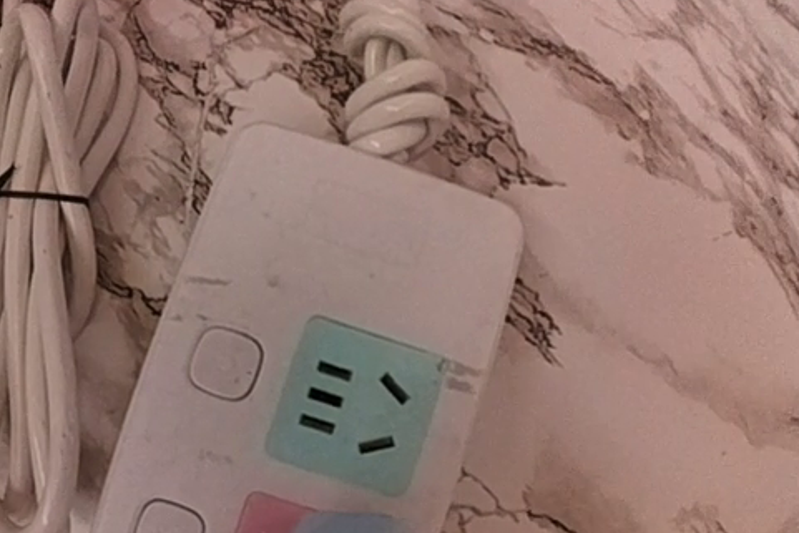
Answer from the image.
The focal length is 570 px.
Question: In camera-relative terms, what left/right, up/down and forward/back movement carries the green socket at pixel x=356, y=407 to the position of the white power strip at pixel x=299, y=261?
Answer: Left 1.3 cm, up 3.3 cm, forward 0.4 cm.

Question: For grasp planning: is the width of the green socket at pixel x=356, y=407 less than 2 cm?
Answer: No.

